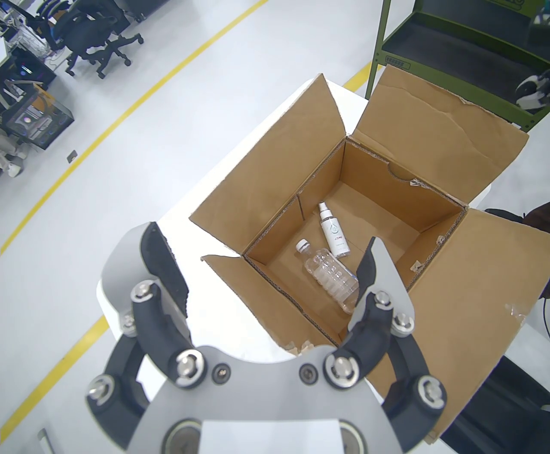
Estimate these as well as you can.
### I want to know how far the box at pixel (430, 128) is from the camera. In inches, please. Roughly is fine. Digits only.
12

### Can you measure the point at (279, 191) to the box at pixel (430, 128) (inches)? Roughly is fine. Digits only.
10

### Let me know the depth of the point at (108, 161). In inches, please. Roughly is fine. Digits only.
67

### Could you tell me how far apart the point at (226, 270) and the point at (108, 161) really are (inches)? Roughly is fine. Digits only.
80

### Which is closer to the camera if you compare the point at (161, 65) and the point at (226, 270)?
point at (226, 270)

